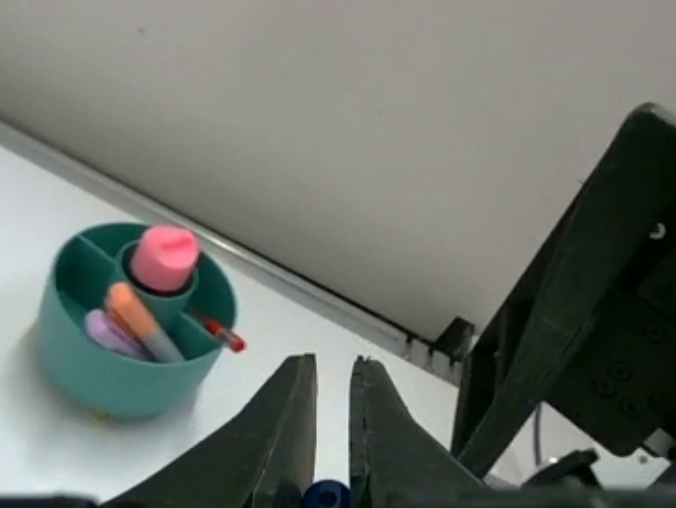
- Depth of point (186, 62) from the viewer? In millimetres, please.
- 768 mm
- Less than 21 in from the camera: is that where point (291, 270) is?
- No
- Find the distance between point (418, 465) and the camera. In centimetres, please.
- 8.8 cm
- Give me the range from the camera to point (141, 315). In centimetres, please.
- 52.7 cm
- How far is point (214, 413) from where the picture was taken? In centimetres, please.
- 64.8 cm
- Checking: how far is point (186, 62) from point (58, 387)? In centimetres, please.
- 35.5 cm
